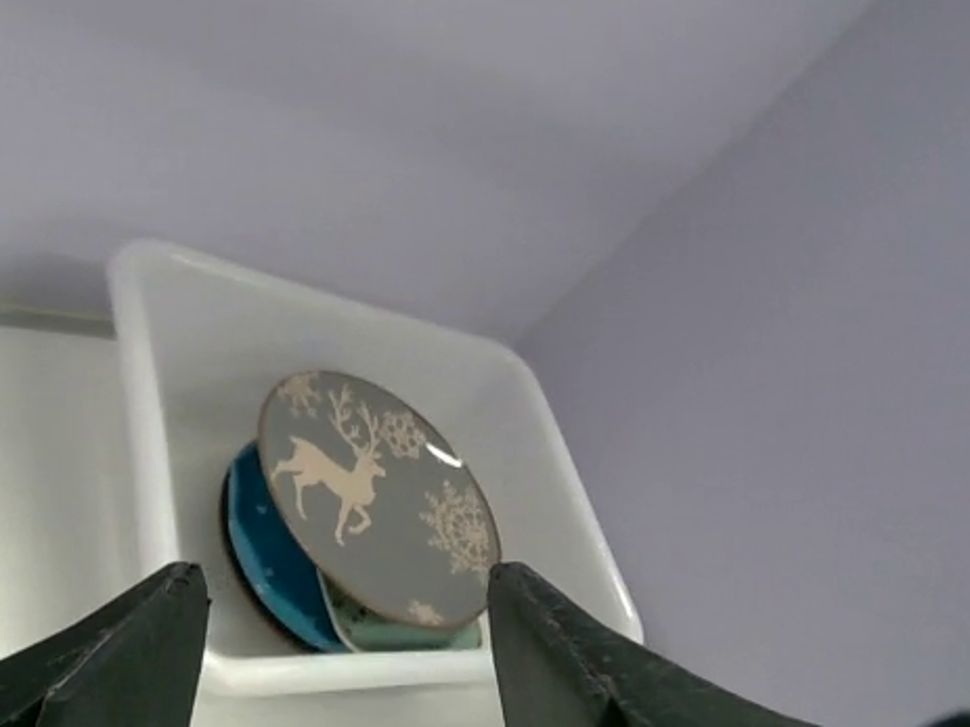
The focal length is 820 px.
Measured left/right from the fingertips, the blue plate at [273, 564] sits 2.3 in left.
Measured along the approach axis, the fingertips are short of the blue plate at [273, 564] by 8.3 in.
